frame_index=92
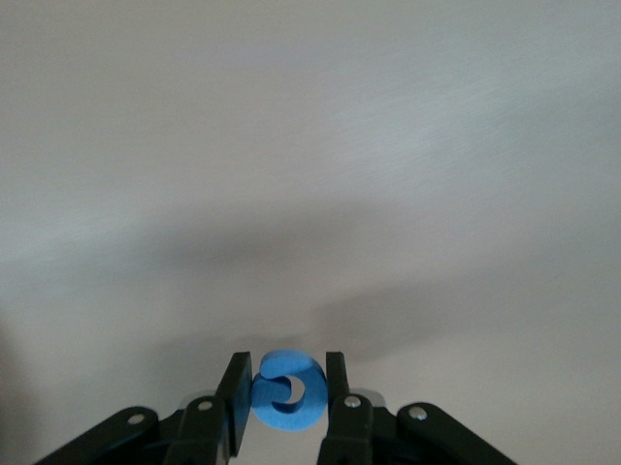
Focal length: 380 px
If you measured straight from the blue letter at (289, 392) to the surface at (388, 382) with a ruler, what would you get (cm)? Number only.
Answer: 7.3
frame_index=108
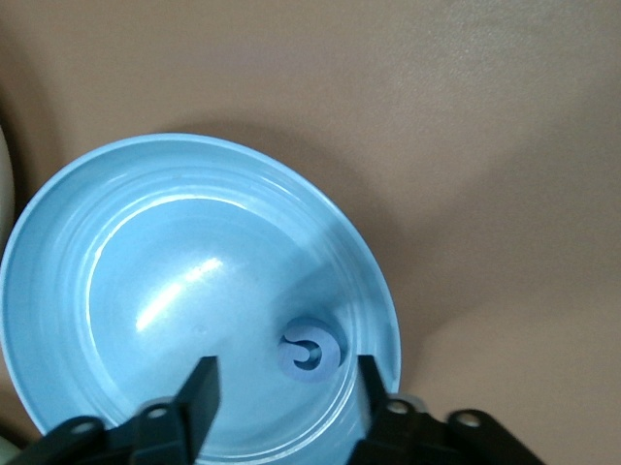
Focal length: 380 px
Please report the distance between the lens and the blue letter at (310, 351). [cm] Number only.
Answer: 18.1
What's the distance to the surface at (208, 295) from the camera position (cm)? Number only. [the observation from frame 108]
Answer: 19.1
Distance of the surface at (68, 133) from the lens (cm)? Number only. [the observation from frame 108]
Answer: 19.5
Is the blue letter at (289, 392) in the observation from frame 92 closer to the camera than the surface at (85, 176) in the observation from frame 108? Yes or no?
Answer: yes
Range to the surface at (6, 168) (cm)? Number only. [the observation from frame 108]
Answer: 18.8
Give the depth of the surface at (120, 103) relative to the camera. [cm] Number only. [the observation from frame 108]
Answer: 18.8
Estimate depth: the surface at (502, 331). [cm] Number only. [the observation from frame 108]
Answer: 18.1
